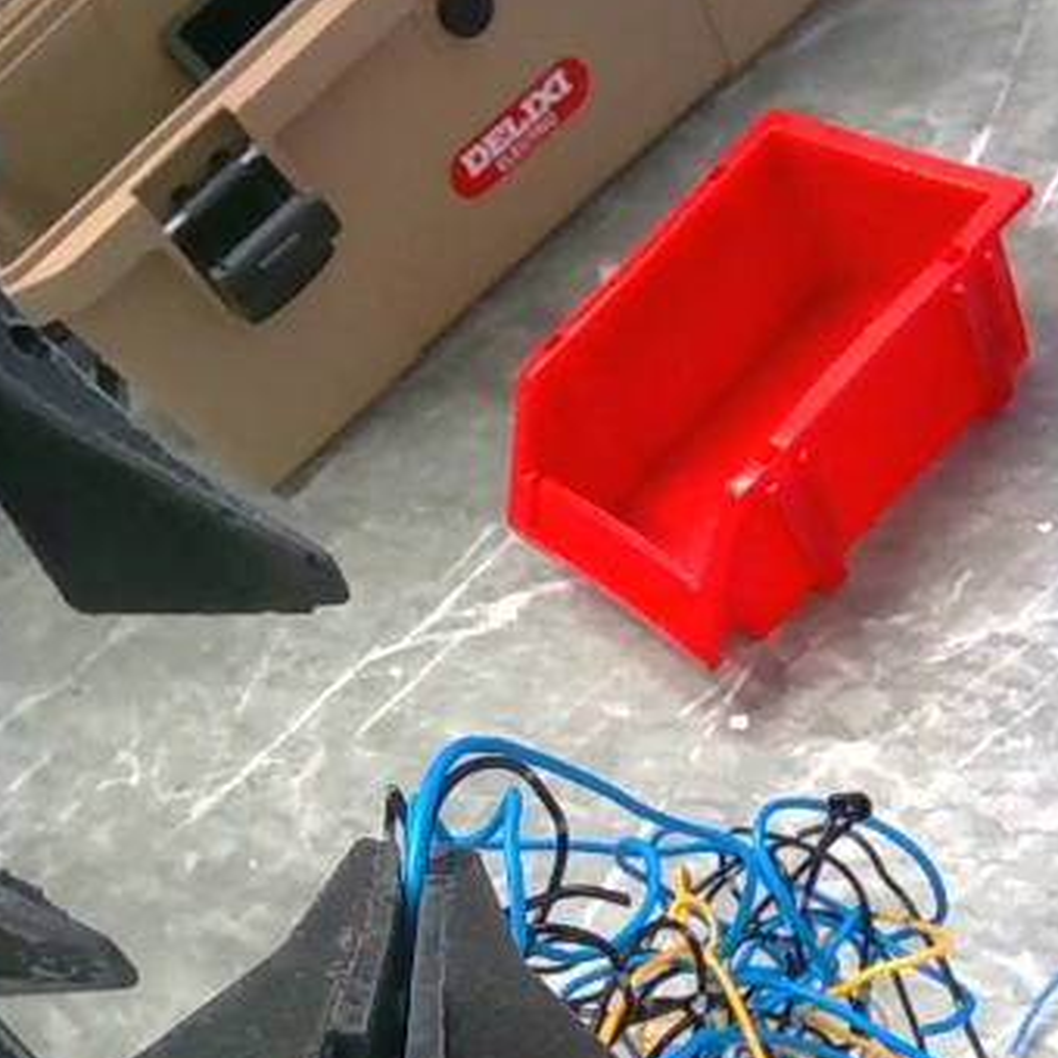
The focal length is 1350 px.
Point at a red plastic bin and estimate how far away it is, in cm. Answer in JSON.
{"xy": [798, 340], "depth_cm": 54.4}
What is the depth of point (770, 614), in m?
0.480
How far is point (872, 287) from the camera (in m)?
0.523
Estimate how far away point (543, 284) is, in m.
0.644
